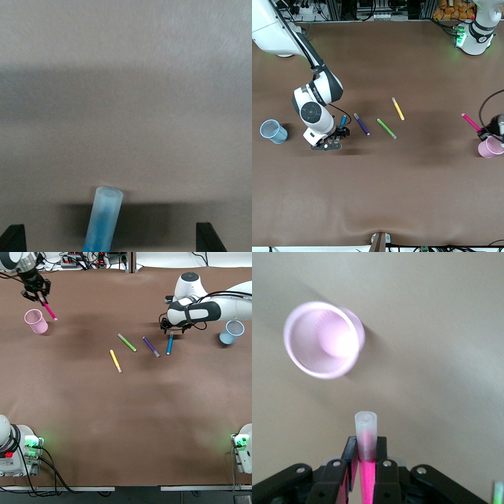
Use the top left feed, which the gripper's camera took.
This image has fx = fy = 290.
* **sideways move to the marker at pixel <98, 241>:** Left: 8 millimetres
